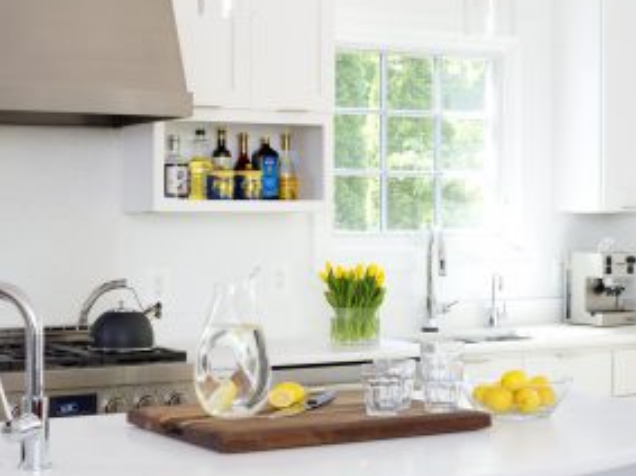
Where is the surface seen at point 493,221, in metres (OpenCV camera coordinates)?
(0.75, -0.07, 6.51)

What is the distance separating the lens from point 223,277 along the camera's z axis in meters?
5.71

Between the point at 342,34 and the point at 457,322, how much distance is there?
1281 mm

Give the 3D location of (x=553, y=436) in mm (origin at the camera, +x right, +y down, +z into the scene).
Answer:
(477, 402, 3034)

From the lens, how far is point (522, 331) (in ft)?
20.4

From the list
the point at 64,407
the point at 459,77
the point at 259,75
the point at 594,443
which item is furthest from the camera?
the point at 459,77

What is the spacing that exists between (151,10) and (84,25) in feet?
0.88

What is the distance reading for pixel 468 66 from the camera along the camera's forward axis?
6518mm

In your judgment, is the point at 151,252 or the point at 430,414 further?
the point at 151,252

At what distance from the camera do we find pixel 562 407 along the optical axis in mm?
3486

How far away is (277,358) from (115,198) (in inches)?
34.9

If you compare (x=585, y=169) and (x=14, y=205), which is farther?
(x=585, y=169)

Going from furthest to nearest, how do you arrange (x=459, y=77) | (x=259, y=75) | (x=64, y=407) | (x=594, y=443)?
1. (x=459, y=77)
2. (x=259, y=75)
3. (x=64, y=407)
4. (x=594, y=443)

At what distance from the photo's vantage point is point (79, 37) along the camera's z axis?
4906 mm

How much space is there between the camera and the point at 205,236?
18.6 feet

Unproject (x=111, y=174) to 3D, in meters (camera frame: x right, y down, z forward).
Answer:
(-0.75, -0.23, 5.49)

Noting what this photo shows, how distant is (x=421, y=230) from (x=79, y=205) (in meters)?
1.57

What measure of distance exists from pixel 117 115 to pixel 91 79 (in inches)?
9.6

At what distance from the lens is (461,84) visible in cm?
651

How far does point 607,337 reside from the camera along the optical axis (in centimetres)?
590

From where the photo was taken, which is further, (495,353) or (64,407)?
(495,353)

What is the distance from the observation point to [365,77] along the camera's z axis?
20.5 feet

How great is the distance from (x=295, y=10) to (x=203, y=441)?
299 centimetres
